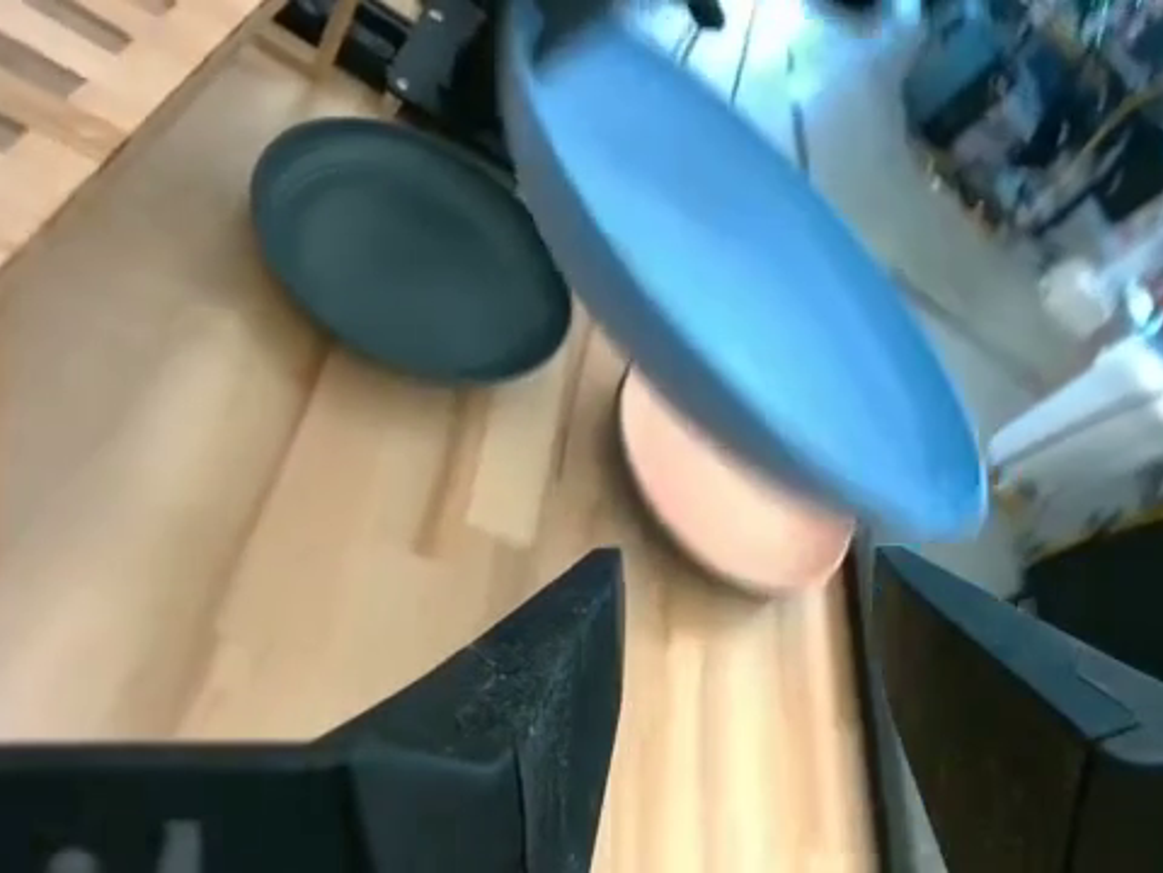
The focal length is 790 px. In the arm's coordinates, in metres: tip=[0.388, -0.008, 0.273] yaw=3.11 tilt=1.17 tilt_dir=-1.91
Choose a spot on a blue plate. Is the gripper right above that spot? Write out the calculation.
Blue plate: pixel (718, 267)
Where the gripper would land: below the picture
Error right in the picture ≈ 0.046 m
Error up in the picture ≈ 0.172 m
Picture right, in the arm's axes = (cos(yaw), sin(yaw)) = (cos(3.11), sin(3.11)) = (-1.000, 0.032)
Picture up, in the arm's axes = (-sin(yaw), cos(yaw)) = (-0.032, -1.000)
Move = error right · picture right + error up · picture up = 0.046 · (-1.000, 0.032) + 0.172 · (-0.032, -1.000) = (-0.052, -0.171) m
Target = tip + move = (0.388, -0.008) + (-0.052, -0.171) = (0.336, -0.179) m
Length of the move = √((-0.052)² + (-0.171)²) = 0.179 m
Lined up (within 0.02 m)? 0.179 ≥ 0.02, so no
